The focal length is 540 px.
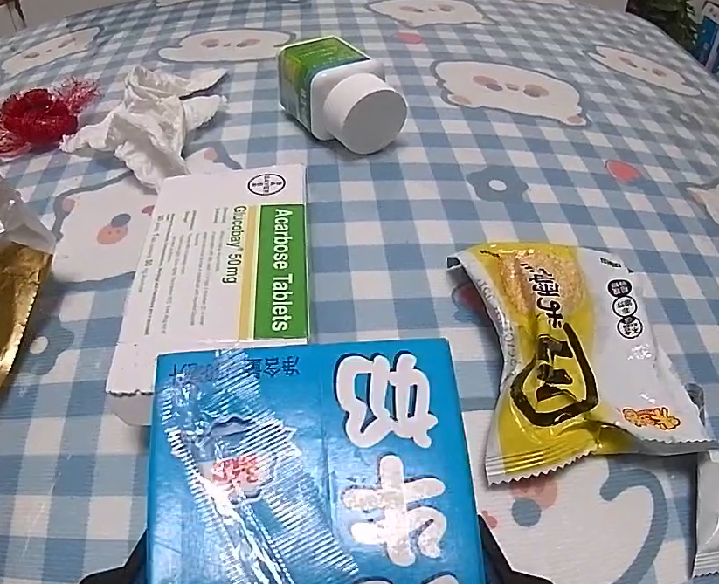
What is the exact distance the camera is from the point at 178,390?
10.6 centimetres

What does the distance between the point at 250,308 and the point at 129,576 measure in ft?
0.324

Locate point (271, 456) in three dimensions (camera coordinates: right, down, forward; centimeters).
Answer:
(-1.7, 3.1, 9.9)

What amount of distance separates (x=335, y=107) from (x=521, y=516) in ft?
0.628

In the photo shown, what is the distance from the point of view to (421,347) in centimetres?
11.4

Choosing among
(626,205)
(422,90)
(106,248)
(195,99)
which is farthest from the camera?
(422,90)

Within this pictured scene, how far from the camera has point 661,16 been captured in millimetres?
1333

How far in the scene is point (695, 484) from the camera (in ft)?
0.511

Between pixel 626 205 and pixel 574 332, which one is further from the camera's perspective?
pixel 626 205

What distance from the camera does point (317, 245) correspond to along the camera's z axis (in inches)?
8.75

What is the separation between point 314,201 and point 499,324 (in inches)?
4.14

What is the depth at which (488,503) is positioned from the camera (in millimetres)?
151

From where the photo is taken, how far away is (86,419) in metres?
0.165

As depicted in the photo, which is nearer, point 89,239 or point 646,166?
point 89,239

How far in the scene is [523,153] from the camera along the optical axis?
0.278 m

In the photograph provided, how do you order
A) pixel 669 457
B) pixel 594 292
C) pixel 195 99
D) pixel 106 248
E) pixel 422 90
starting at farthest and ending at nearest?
pixel 422 90, pixel 195 99, pixel 106 248, pixel 594 292, pixel 669 457

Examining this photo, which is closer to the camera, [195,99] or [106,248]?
[106,248]

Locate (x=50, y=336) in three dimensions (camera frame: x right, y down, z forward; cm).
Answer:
(-12.2, 1.3, 18.8)

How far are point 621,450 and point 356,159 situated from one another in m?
0.181

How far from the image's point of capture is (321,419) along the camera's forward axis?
0.103m

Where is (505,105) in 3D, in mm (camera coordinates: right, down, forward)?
(90, -119, 314)

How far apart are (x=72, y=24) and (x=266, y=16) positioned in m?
0.221
